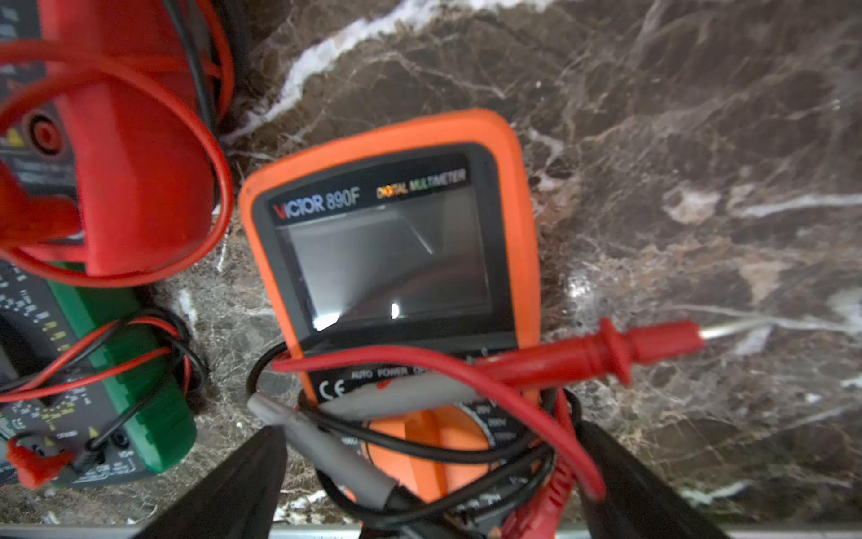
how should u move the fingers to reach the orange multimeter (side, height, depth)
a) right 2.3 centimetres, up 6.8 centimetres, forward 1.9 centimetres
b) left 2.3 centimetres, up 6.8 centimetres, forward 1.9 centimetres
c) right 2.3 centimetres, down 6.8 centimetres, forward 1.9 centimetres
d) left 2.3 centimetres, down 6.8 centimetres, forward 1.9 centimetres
b
